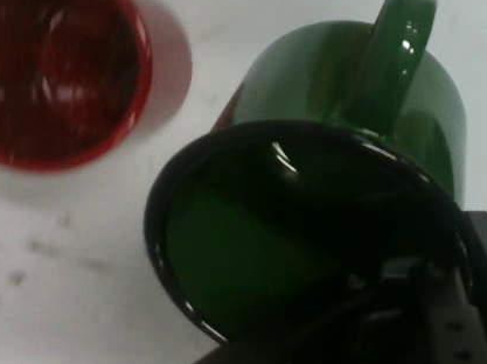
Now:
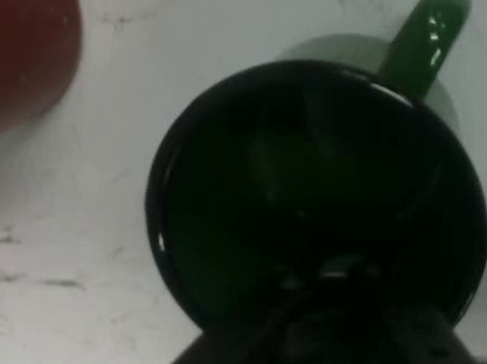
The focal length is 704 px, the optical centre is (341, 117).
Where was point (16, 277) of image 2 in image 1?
[59, 252]
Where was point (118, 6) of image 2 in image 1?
[218, 86]
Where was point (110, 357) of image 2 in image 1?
[104, 334]
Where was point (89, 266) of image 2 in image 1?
[119, 258]
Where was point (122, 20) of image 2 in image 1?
[216, 95]
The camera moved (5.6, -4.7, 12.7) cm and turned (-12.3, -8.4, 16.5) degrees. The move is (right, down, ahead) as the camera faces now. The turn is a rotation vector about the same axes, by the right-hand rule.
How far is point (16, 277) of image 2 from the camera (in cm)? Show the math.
Match in image 1: (59, 252)
Lens distortion: small
Corrected for the turn = (59, 252) rotated by (12.3, 8.4, -16.5) degrees = (203, 154)
Disparity in x = 203 - 16 = 187 px
Pixels from centre = 203 - 341 = -138 px
Depth = (focal length × move right - pixels from centre × move ahead) / disparity = (704 × 5.6 - (-138) × 12.7) / 187 = (3942.4 - (-1752.6)) / 187 = 5695 / 187 = 30.5 cm
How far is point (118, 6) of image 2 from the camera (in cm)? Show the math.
Match in image 1: (218, 86)
Lens distortion: small
Corrected for the turn = (218, 86) rotated by (12.3, 8.4, -16.5) degrees = (294, -43)
Disparity in x = 294 - 118 = 176 px
Pixels from centre = 294 - 341 = -47 px
Depth = (focal length × move right - pixels from centre × move ahead) / disparity = (704 × 5.6 - (-47) × 12.7) / 176 = (3942.4 - (-596.9)) / 176 = 4539.3 / 176 = 25.8 cm
